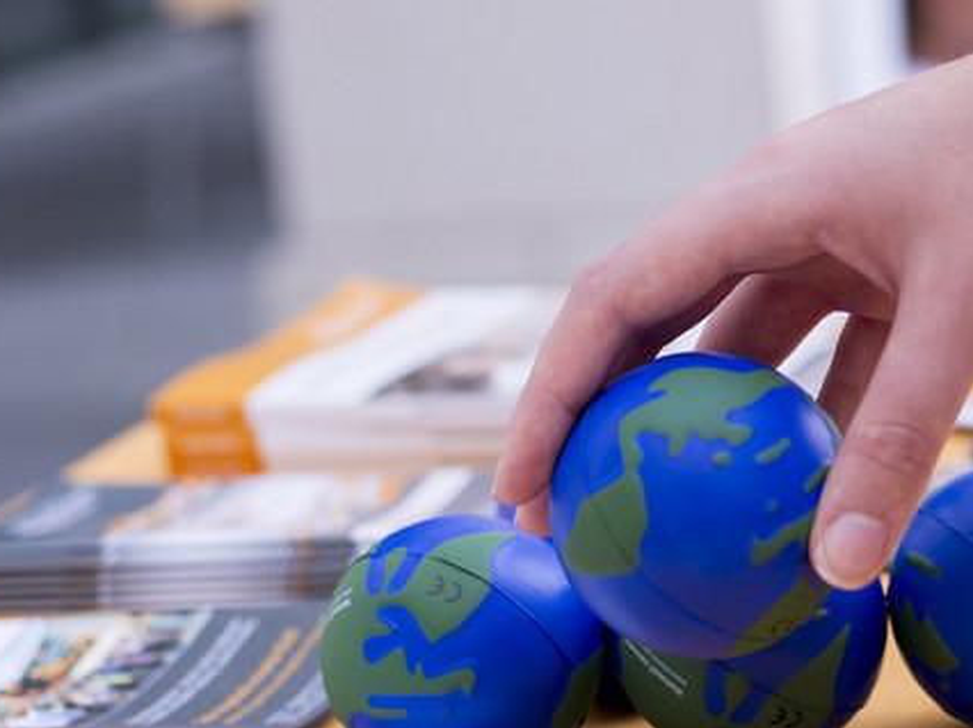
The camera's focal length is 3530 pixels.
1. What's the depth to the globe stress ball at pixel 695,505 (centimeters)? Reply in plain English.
The distance from the camera to the globe stress ball at pixel 695,505 is 75.8 cm.
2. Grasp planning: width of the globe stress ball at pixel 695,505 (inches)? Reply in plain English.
To grasp the globe stress ball at pixel 695,505, the gripper must open about 2.6 in.
